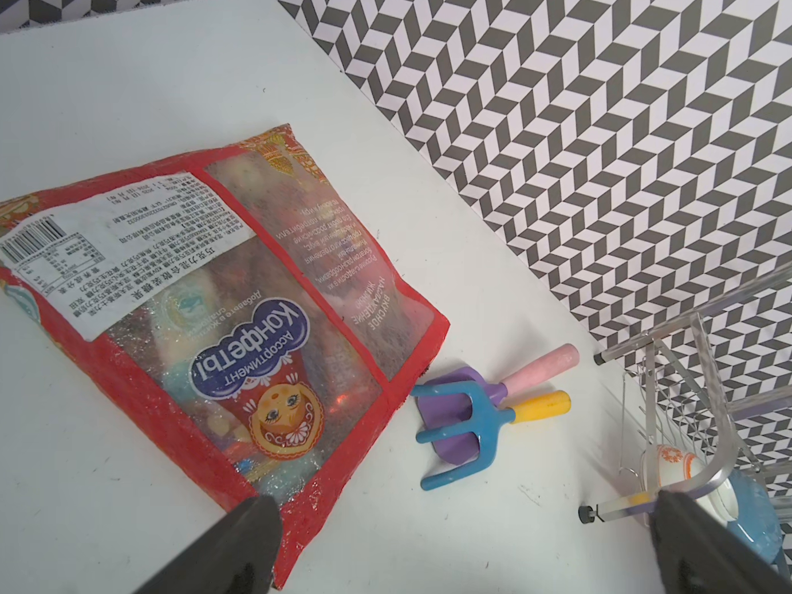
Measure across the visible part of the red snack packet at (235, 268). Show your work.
Actual size ~ 22.0 cm
Edge pixels: (110, 398), (324, 177)
Size in pixels = sqrt((324 - 110)**2 + (398 - 177)**2) = 308 px
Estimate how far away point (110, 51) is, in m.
0.31
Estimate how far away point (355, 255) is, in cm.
33.3
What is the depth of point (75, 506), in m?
0.18
